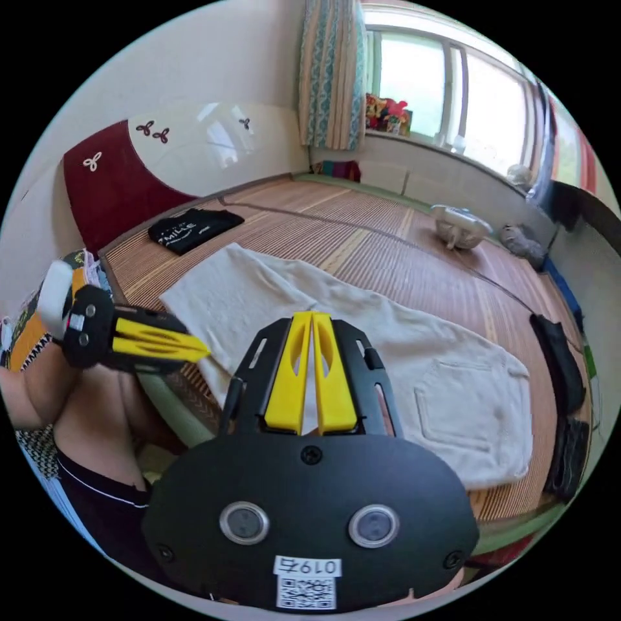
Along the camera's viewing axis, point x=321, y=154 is 67.5 inches out.
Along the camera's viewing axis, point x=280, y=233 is 29.1 inches out.
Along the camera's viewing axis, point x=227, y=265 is 19.1 inches out.
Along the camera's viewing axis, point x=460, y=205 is 52.2 inches out.
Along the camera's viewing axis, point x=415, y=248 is 27.8 inches out.
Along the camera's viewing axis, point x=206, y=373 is 12.0 inches out.
